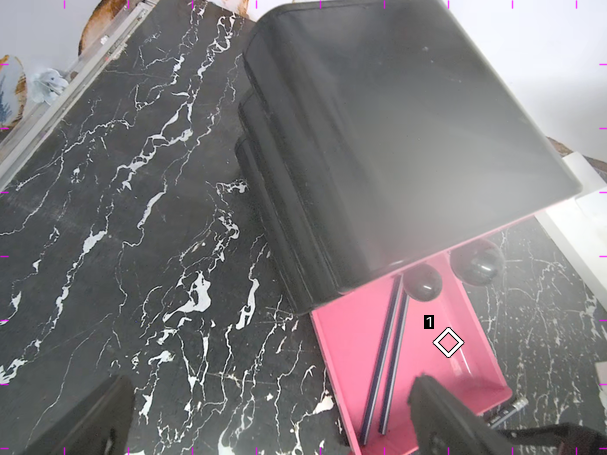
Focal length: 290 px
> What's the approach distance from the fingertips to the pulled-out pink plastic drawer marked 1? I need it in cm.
17.1
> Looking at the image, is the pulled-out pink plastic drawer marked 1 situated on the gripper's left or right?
right
